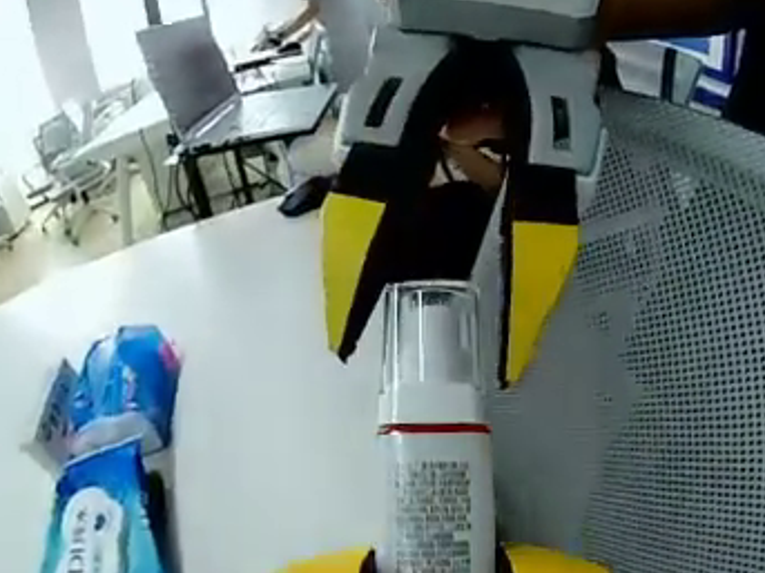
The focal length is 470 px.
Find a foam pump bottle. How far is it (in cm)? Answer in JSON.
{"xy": [438, 547], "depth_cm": 9.6}
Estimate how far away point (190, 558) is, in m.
0.289
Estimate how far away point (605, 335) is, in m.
0.239
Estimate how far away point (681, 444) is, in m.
0.198
